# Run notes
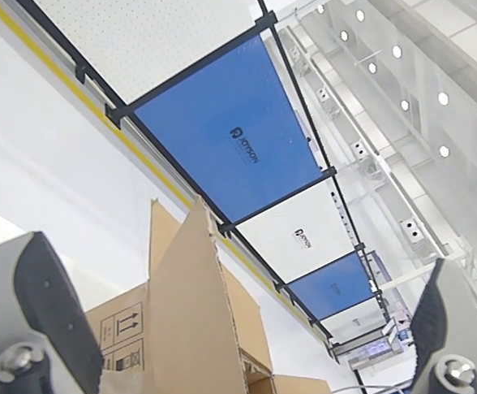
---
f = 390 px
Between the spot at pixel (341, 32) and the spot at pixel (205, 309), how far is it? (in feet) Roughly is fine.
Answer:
36 feet
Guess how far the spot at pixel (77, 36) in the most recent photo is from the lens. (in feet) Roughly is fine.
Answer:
7 feet
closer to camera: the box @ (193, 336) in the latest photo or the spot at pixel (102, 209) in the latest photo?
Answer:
the box @ (193, 336) in the latest photo
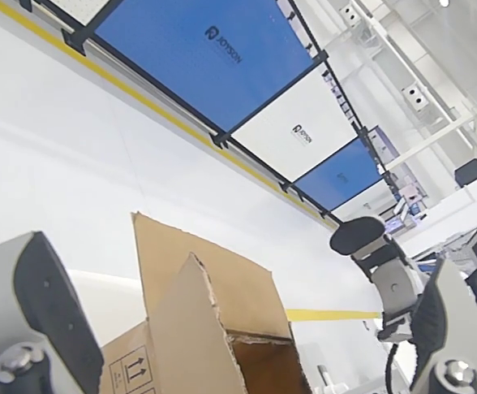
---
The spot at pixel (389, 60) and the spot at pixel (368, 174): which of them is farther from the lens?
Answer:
the spot at pixel (389, 60)
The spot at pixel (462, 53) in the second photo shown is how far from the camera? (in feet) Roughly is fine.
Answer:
25 feet
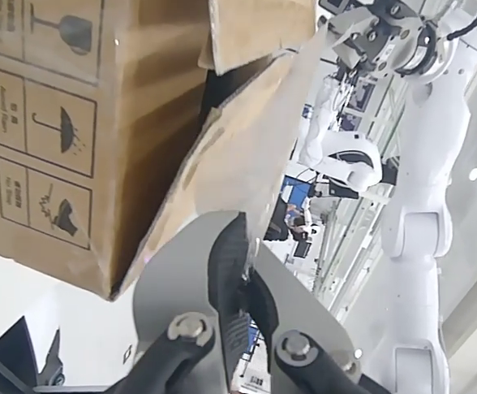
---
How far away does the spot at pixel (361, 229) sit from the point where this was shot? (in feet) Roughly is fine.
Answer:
25 feet
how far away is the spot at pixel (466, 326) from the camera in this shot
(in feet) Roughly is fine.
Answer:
23 feet
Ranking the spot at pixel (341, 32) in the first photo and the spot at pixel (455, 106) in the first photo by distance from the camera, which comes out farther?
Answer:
the spot at pixel (341, 32) in the first photo
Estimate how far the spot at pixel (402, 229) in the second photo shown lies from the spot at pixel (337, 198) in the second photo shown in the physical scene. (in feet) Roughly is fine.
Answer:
8 feet
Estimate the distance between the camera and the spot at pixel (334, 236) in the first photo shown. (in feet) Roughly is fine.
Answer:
13 feet
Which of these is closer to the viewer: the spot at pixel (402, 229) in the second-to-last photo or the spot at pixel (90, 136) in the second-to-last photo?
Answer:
the spot at pixel (90, 136) in the second-to-last photo
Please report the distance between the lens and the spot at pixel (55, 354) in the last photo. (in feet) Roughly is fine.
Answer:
3 feet
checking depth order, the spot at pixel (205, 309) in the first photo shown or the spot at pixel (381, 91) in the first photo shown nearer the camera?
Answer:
the spot at pixel (205, 309) in the first photo shown
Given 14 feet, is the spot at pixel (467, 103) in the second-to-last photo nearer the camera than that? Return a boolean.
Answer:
false
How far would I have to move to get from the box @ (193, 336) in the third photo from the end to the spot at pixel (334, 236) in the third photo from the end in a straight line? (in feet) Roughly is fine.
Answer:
13 feet
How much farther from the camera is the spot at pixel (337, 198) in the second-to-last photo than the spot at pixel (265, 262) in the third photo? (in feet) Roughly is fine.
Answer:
16 feet
